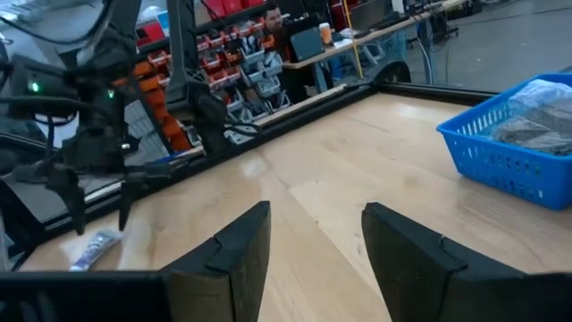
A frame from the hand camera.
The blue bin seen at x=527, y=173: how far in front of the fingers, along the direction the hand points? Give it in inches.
4.4
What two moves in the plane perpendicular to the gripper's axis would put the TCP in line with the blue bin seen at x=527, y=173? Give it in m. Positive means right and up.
(+0.177, -0.031)
